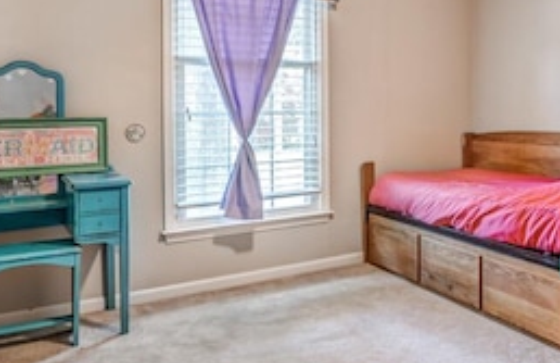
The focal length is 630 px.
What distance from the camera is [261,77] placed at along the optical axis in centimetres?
409

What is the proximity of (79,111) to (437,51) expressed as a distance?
251 centimetres

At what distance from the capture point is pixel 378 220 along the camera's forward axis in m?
4.39

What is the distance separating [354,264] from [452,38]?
1.91 metres

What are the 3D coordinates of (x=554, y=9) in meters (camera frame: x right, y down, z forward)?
(1.90, -1.19, 3.97)

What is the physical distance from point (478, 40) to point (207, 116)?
2.21 metres

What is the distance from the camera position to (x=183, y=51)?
13.2 feet

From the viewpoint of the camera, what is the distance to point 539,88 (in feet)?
13.7

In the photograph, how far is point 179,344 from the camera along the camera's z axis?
3.35m

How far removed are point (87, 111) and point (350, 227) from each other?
1851 mm

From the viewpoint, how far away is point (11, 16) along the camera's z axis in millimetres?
3664

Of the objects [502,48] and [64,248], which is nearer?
[64,248]

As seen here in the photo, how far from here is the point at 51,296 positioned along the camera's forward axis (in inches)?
153

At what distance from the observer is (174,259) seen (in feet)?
13.5

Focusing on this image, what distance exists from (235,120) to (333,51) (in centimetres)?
86

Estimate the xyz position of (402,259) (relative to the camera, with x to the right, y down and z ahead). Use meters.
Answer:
(0.82, 0.51, 4.12)

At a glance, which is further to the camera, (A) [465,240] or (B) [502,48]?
(B) [502,48]

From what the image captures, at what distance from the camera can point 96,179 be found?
352 centimetres

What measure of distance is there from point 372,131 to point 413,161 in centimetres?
44

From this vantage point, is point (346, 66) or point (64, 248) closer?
point (64, 248)

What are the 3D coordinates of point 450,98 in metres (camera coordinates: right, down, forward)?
(1.35, -0.66, 4.80)
